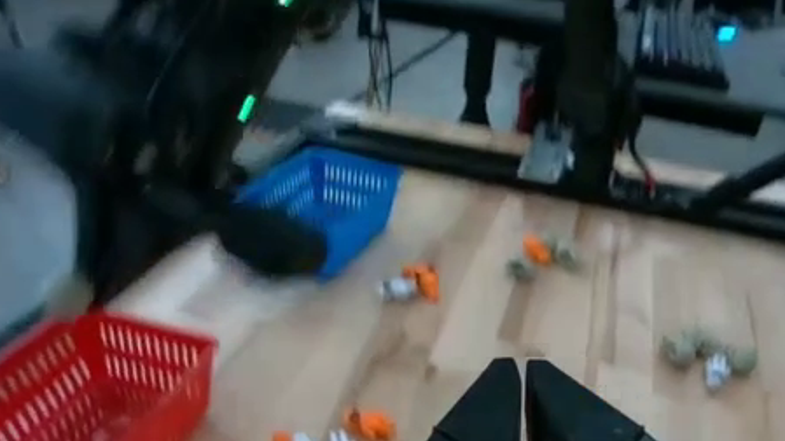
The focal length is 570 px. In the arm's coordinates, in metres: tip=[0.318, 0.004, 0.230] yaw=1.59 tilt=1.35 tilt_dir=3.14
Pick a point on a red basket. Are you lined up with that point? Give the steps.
Red basket: at (44, 440)
Spot straight below the gripper: below the picture
Offset right in the picture ≈ -0.258 m
Offset up in the picture ≈ 0.162 m
Picture right, in the arm's axes = (cos(yaw), sin(yaw)) = (cos(1.59), sin(1.59)) = (-0.019, 1.000)
Picture up, in the arm's axes = (-sin(yaw), cos(yaw)) = (-1.000, -0.019)
Move = offset right × picture right + offset up × picture up = -0.258 × (-0.019, 1.000) + 0.162 × (-1.000, -0.019) = (-0.157, -0.261) m
New position = tip + move = (0.318, 0.004) + (-0.157, -0.261) = (0.161, -0.257) m
Length of the move = √((-0.157)² + (-0.261)²) = 0.305 m
Lined up (within 0.02 m)? 0.305 ≥ 0.02, so no
